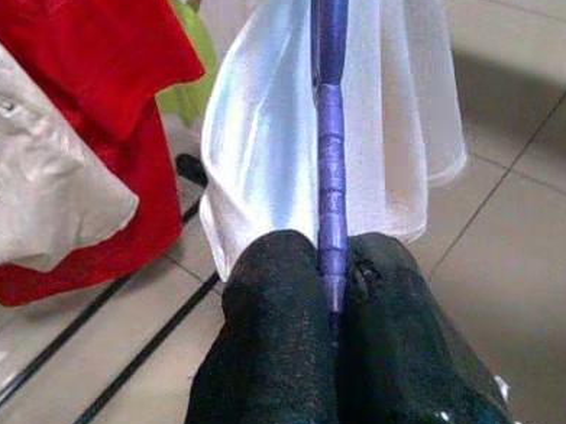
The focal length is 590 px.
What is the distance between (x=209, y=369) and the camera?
0.067 metres

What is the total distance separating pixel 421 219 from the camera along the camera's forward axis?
20.2cm

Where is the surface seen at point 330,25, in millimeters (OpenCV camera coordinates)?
(9, -36, 114)

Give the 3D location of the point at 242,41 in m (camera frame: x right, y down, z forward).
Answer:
(-0.010, -0.045, 0.153)

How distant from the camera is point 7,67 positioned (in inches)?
18.88

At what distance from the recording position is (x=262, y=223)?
0.480ft

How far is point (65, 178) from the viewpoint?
1.908 feet

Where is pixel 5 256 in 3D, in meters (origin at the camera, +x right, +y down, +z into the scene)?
(-0.291, 0.047, 0.612)

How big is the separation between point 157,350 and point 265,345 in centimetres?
97.3

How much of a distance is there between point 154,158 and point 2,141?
0.252 metres

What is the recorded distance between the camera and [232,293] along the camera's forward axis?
3.04 inches

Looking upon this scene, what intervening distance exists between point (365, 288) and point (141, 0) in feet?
1.863

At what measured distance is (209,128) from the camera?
15.6 cm

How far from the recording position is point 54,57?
1.915 feet

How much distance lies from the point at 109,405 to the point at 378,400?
96.5 cm

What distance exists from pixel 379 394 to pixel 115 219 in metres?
0.646

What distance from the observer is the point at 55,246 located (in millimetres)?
643

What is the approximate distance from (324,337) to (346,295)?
13 mm
